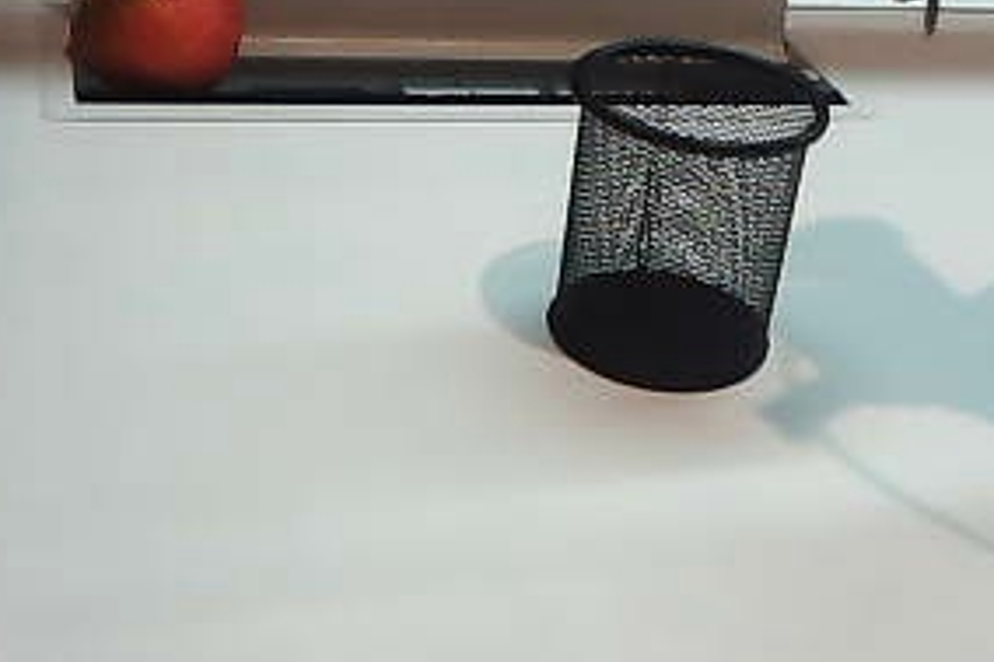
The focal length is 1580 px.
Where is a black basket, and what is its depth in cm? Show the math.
Location: (698, 134)
Endpoints: (668, 386), (706, 48)
Span in pixels = √((706 - 668)² + (386 - 48)²) = 340 px
Actual span ≈ 12.3 cm
Distance = focal length · actual span / span in pixels = 1580 · 12.3 / 340 = 57.2 cm
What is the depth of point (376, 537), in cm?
47.0
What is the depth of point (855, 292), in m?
0.64
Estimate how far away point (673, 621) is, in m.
0.46
